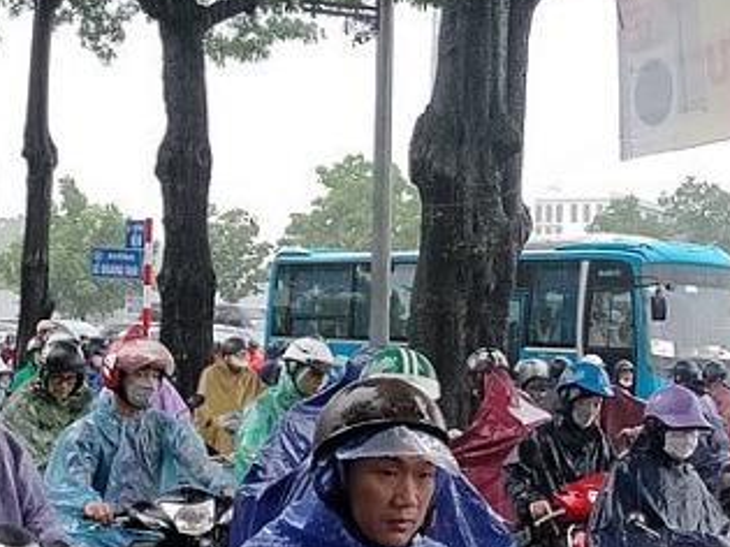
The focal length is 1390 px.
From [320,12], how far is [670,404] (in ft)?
40.0

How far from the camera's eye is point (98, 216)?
50413mm

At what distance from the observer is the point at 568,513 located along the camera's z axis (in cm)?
696

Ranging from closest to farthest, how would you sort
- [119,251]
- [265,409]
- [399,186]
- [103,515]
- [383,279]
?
[103,515] → [265,409] → [383,279] → [119,251] → [399,186]

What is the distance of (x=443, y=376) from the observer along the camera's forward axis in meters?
8.04

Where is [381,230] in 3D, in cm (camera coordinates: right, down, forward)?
(12, -28, 952)

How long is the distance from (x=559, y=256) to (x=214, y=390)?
643 centimetres

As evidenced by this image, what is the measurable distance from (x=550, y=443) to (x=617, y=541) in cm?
231

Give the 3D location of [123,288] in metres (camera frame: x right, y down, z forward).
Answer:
(-8.80, 0.62, 52.16)

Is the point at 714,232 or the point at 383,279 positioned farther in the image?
the point at 714,232

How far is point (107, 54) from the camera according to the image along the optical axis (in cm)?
2058

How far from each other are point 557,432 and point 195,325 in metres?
6.29

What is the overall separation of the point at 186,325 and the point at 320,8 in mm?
4730

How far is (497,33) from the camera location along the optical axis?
26.3ft

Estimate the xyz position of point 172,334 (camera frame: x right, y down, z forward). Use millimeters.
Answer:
(-1839, 605, 13577)

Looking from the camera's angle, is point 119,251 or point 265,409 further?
point 119,251

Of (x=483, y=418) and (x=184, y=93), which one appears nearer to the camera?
(x=483, y=418)

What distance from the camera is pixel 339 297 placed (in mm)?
18216

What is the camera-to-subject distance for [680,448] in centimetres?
546

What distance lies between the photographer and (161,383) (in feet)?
20.8

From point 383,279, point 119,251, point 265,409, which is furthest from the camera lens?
point 119,251

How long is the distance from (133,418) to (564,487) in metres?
2.65

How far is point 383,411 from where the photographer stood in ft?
8.12
